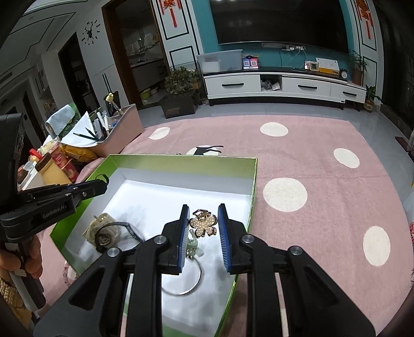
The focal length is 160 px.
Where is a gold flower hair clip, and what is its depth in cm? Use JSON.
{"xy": [202, 226], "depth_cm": 12.1}
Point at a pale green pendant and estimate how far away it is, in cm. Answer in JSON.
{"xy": [193, 249], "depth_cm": 18.0}
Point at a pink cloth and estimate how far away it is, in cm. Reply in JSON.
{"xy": [310, 160], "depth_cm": 25.8}
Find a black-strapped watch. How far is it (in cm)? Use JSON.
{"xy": [106, 238], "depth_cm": 18.8}
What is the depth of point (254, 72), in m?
1.35
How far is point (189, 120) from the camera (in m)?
0.46
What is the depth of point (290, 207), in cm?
20.1
